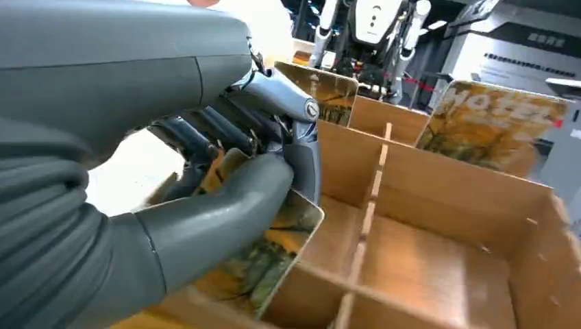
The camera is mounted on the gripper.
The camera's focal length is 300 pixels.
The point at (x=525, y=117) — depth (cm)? I'd say 15.9 centimeters.
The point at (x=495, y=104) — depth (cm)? I'd say 15.8 centimeters.
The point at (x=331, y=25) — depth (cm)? I'd say 198.8 centimeters.
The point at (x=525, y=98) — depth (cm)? I'd say 15.1 centimeters.
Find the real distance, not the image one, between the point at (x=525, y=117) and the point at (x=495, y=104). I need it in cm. Approximately 1.9 centimeters.
